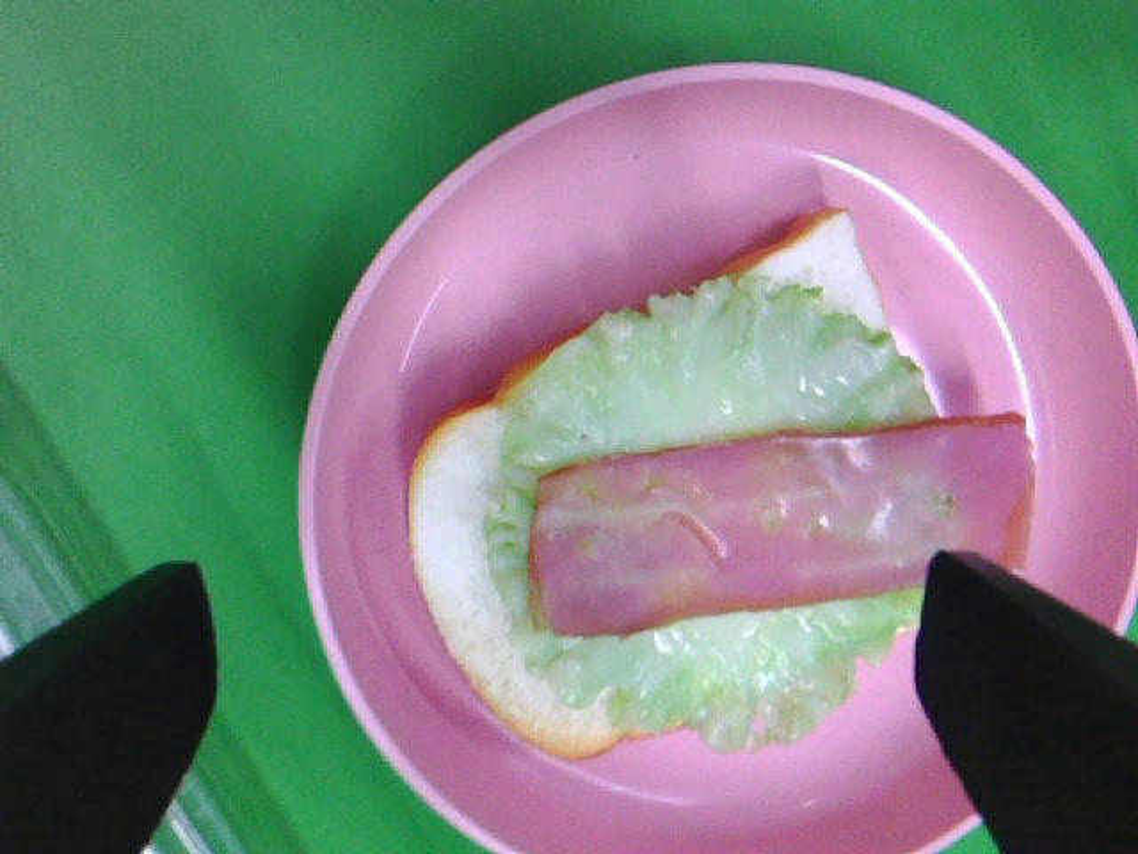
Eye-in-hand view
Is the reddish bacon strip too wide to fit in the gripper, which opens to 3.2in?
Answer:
No.
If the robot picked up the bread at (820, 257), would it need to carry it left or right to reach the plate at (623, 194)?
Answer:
Left.
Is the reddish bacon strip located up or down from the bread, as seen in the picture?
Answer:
Down.
